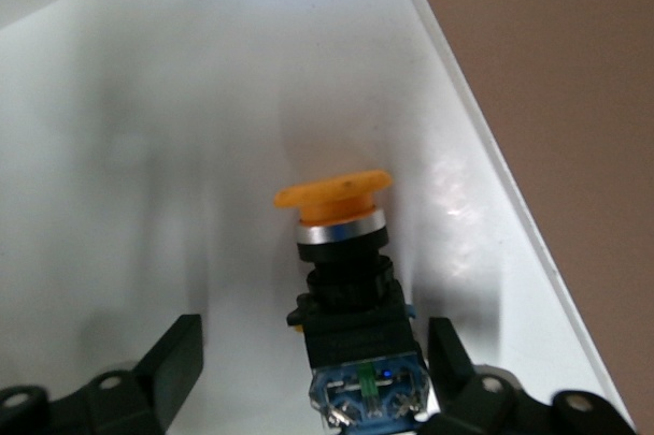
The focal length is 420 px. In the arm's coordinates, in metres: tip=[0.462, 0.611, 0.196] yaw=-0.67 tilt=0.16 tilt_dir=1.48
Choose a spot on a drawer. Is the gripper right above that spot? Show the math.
Drawer: pixel (162, 135)
Spot straight below the gripper: (319, 330)
Gap right in the picture ≈ -0.059 m
Gap up in the picture ≈ 0.077 m
Picture right, in the arm's axes = (cos(yaw), sin(yaw)) = (cos(-0.67), sin(-0.67)) = (0.784, -0.621)
Picture up, in the arm's axes = (-sin(yaw), cos(yaw)) = (0.621, 0.784)
Move = gap right × picture right + gap up × picture up = -0.059 × (0.784, -0.621) + 0.077 × (0.621, 0.784) = (0.002, 0.097) m
Goal = tip + move = (0.462, 0.611) + (0.002, 0.097) = (0.464, 0.708) m
Distance to move = √(0.002² + 0.097²) = 0.097 m
Lined up (within 0.02 m)? 0.097 ≥ 0.02, so no
